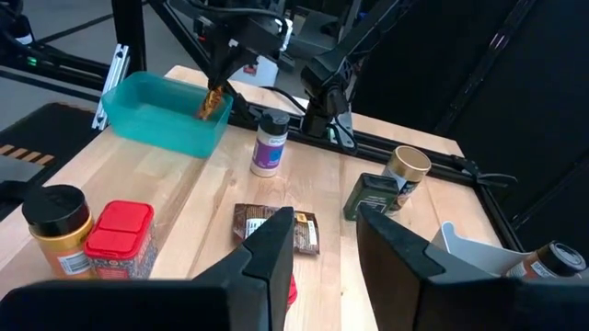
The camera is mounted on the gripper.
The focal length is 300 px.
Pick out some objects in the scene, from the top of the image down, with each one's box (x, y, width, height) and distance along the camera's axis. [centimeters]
teal plastic container: [101, 72, 132, 86], 55.8 cm
jar with black lid: [250, 109, 40, 68], 45.0 cm
white bottle purple label: [252, 136, 34, 33], 48.2 cm
gold-lidded jar: [382, 145, 50, 66], 44.5 cm
spice bottle brown lid: [389, 145, 43, 37], 46.8 cm
spice bottle brown lid: [22, 185, 67, 52], 25.7 cm
gold-lidded jar: [22, 185, 72, 94], 25.4 cm
red-lidded spice container: [85, 200, 72, 80], 27.8 cm
red plastic lid: [85, 200, 69, 59], 28.9 cm
brown snack packet: [233, 204, 87, 51], 43.3 cm
spice bottle brown lid: [537, 241, 49, 36], 37.2 cm

